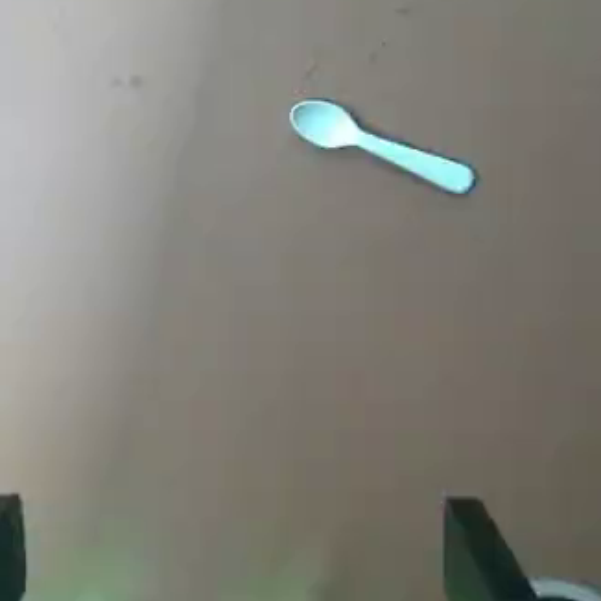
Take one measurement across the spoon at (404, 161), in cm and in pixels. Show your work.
Physical size ≈ 15.6 cm
Endpoints: (292, 108), (467, 191)
Size in pixels = √((467 − 292)² + (191 − 108)²) = 194 px
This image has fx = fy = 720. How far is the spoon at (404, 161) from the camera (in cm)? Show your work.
Distance from the camera = focal length × physical size ÷ size in pixels = 720 × 15.6 ÷ 194 = 57.9 cm
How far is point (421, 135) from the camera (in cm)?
56.3
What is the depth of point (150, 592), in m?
0.685
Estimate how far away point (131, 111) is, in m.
0.551
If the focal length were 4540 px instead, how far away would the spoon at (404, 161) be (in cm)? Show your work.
Distance from the camera = focal length × physical size ÷ size in pixels = 4540 × 15.6 ÷ 194 = 365.1 cm
